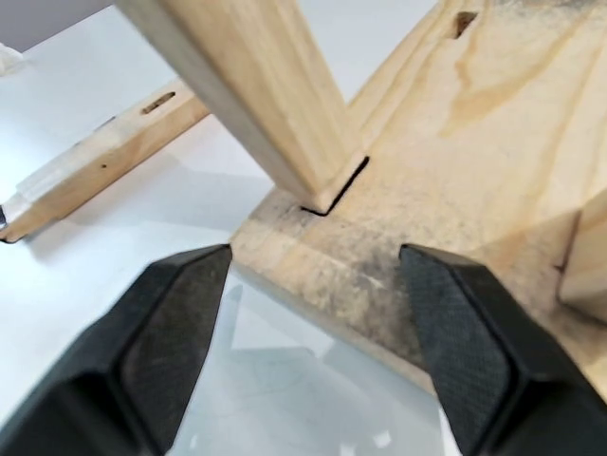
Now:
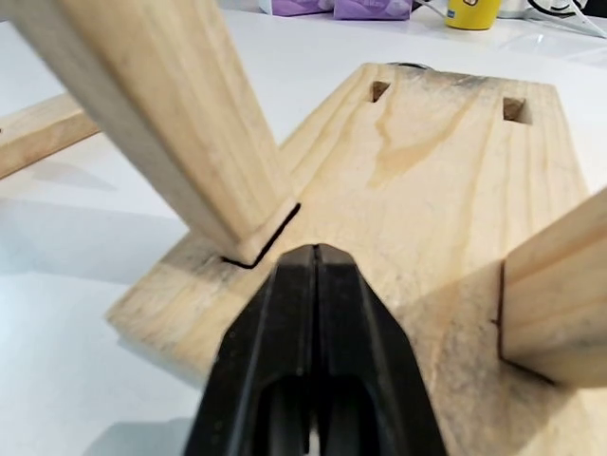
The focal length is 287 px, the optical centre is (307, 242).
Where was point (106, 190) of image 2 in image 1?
hidden
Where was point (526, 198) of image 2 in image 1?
out of view
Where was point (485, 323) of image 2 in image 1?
moved
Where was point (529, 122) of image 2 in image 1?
out of view
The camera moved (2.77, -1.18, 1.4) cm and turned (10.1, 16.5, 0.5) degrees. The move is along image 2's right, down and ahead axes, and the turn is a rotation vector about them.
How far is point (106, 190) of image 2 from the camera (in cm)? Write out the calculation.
Same point in image 1: hidden, so can't triangulate
Estimated depth ≈ 17.4 cm
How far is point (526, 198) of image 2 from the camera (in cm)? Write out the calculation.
Same point in image 1: out of view, so can't triangulate
Estimated depth ≈ 11.9 cm
